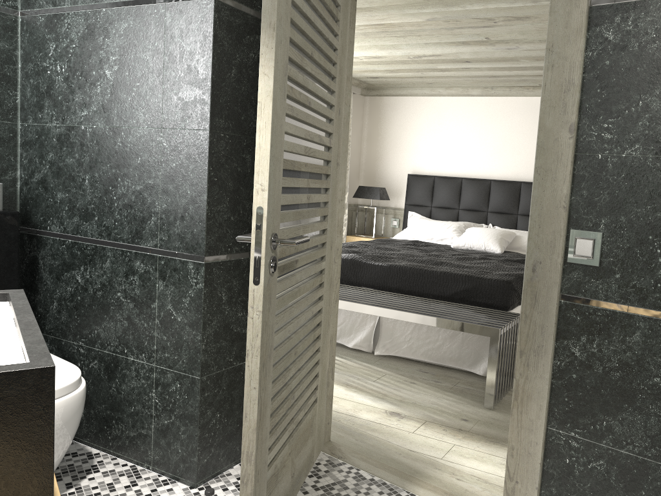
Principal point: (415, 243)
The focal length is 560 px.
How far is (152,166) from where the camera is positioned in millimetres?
2585

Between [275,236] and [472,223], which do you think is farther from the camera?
[472,223]

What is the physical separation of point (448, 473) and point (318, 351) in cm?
92

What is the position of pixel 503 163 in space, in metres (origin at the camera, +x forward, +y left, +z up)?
(7.30, -1.14, 1.04)

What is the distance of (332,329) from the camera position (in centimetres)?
307

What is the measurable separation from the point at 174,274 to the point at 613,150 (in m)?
1.95

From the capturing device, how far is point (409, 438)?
10.8 ft

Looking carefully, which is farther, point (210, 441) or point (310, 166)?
point (210, 441)

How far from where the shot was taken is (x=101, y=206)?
9.02 ft

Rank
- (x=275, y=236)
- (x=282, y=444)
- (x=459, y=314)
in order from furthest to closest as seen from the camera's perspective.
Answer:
(x=459, y=314) → (x=282, y=444) → (x=275, y=236)

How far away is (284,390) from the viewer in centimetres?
228

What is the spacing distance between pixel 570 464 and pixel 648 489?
294 millimetres

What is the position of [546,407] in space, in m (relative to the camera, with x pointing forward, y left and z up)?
(2.27, -0.53, -0.66)

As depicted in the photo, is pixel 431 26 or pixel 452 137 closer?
pixel 431 26

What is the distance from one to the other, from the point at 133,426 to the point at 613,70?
8.81ft

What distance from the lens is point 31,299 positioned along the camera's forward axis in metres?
3.03

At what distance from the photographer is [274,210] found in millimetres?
1965

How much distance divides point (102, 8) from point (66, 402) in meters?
1.80

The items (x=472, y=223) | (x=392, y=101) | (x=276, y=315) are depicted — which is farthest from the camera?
(x=392, y=101)

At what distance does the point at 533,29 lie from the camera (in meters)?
4.56

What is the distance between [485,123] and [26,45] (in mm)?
5357

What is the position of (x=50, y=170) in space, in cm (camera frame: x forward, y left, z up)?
(290, 187, 38)

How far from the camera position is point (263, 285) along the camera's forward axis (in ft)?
6.31
